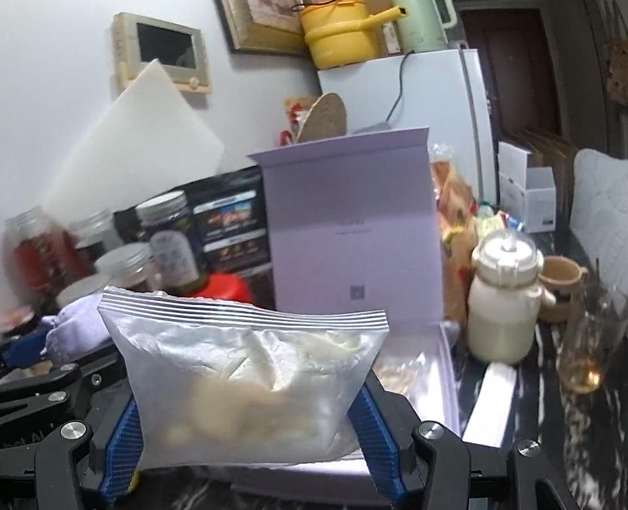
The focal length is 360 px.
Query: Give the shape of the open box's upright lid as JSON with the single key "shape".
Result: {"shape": "rectangular"}
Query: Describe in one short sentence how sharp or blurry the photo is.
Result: The photo is rather soft, with fine details such as small printed text blurred.
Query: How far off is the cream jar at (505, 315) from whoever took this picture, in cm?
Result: 36.9 cm
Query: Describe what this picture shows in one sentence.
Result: A gripper with blue pads holds a translucent zip-top bag in front of an open lilac box on a cluttered dark marbled counter, with jars, a pitcher and a white fridge around it.
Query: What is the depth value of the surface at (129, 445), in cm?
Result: 7.0 cm
